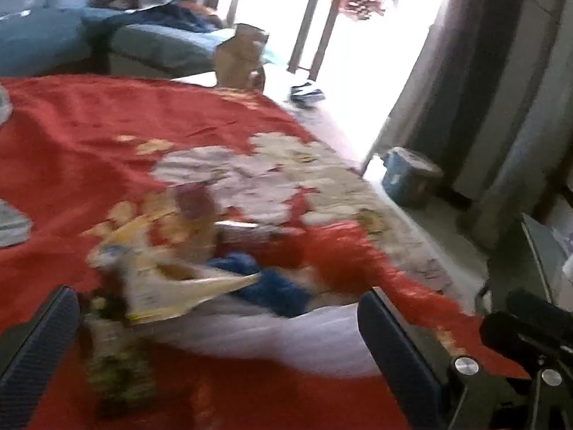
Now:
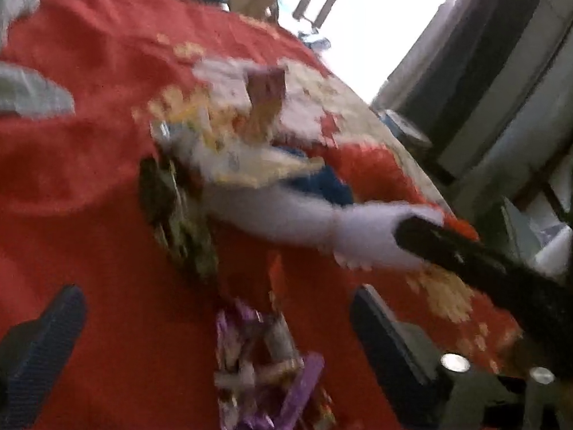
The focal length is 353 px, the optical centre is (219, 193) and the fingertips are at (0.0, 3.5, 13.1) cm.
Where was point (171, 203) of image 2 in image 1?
[101, 336]
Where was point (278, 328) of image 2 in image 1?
out of view
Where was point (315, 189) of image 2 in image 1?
[259, 297]
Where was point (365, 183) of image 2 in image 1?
[329, 270]
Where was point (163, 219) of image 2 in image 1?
[94, 353]
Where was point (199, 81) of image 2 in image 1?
[156, 185]
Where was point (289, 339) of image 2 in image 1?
out of view
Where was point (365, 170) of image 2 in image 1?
[327, 257]
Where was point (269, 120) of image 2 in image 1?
[207, 231]
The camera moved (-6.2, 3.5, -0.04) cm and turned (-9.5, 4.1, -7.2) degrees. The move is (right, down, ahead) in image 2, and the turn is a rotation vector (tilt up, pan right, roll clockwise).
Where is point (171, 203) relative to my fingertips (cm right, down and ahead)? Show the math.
In image 1: (101, 336)
Lens distortion: too large to triangulate
Depth: about 17.1 cm
Right of the camera = (x - centre x) * depth / focal length = (171 - 219) * 17.1 / 353 = -2.3 cm
Down from the camera = (y - centre y) * depth / focal length = (203 - 193) * 17.1 / 353 = 0.5 cm
From the fingertips = (right, down, depth) - fingertips = (-2.3, 0.5, 17.1) - (0.0, 3.5, 13.1) = (-2.3, -3.0, 4.0) cm
Is that point where the fingertips would close? no
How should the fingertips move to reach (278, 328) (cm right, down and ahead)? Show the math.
In image 1: out of view, so can't triangulate
Depth: about 15.9 cm
Right of the camera: about 2.8 cm
Down from the camera: about 6.4 cm
From the fingertips = (right, down, depth) - fingertips = (2.8, 6.4, 15.9) - (0.0, 3.5, 13.1) = (2.8, 2.9, 2.8) cm
Is that point where the fingertips would close? no
